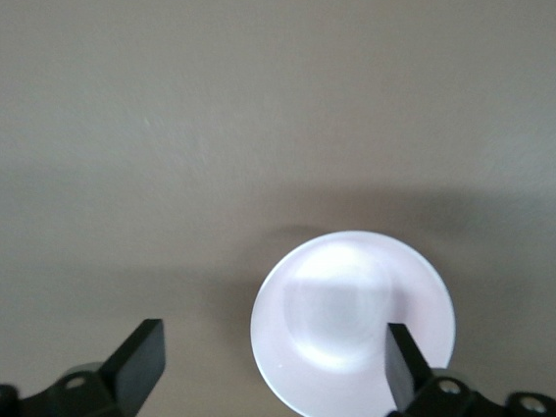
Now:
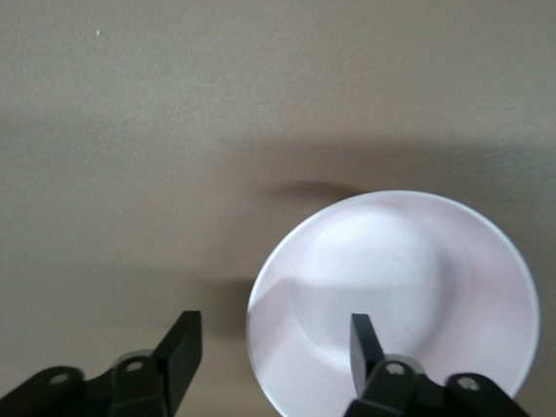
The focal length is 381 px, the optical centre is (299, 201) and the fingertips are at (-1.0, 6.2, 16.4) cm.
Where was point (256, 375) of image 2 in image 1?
[255, 360]
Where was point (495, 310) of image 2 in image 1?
[429, 323]
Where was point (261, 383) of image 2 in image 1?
[258, 367]
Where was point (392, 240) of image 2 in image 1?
[358, 269]
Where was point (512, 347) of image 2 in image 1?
[439, 347]
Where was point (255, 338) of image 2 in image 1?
[254, 335]
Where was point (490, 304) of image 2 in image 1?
[426, 319]
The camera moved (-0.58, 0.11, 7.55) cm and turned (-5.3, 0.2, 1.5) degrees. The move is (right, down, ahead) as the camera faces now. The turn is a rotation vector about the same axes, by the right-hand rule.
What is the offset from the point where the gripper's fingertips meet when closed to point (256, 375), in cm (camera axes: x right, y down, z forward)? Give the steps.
Same point in image 1: (255, 360)
Lens distortion: small
Without the rotation = (255, 360) rotated by (5.3, -0.2, -1.5) degrees = (259, 321)
Disparity in y = 321 − 375 = -54 px
Pixels from centre = 321 − 201 = 120 px
Depth = (focal length × move down − pixels from centre × move ahead) ÷ disparity = (381 × 0.11 − 120 × 7.55) ÷ (-54) = (41.91 − 906) ÷ (-54) = -864.09 ÷ (-54) = 16.0 cm
Right of the camera = (x − centre x) × depth ÷ focal length = (256 − 299) × 16.0 ÷ 381 = -1.8 cm
Down from the camera = (y − centre y) × depth ÷ focal length = (375 − 201) × 16.0 ÷ 381 = 7.3 cm
From the fingertips = (right, down, depth) − fingertips = (-1.8, 7.3, 16.0) − (-1.0, 6.2, 16.4) = (-0.8, 1.1, -0.4) cm
Between the fingers? maybe
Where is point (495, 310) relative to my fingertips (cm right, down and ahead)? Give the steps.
Same point in image 1: (429, 323)
Lens distortion: small
Without the rotation = (429, 323) rotated by (5.3, -0.2, -1.5) degrees = (427, 282)
Disparity in x = 427 − 495 = -68 px
Pixels from centre = 427 − 299 = 128 px
Depth = (focal length × move right − pixels from centre × move ahead) ÷ disparity = (381 × (-0.58) − 128 × 7.55) ÷ (-68) = (-220.98 − 966.4) ÷ (-68) = -1187.38 ÷ (-68) = 17.5 cm
Right of the camera = (x − centre x) × depth ÷ focal length = (495 − 299) × 17.5 ÷ 381 = 9.0 cm
Down from the camera = (y − centre y) × depth ÷ focal length = (310 − 201) × 17.5 ÷ 381 = 5.0 cm
From the fingertips = (right, down, depth) − fingertips = (9.0, 5.0, 17.5) − (-1.0, 6.2, 16.4) = (10.0, -1.2, 1.1) cm
Between the fingers? no
